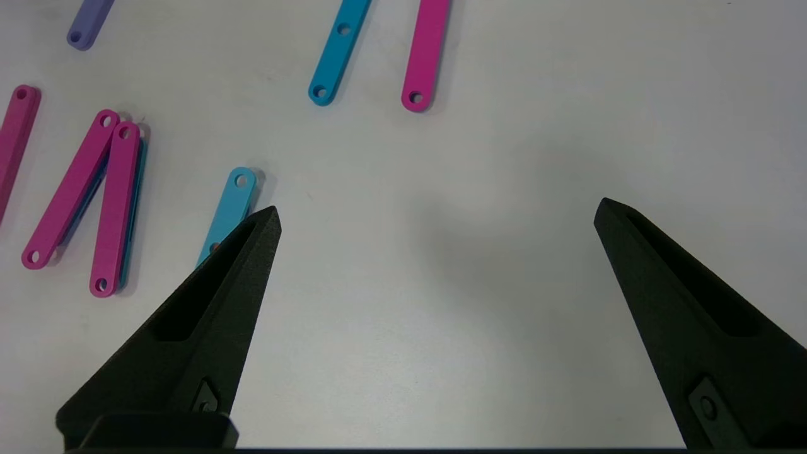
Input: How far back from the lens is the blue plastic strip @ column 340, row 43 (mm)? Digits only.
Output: 294
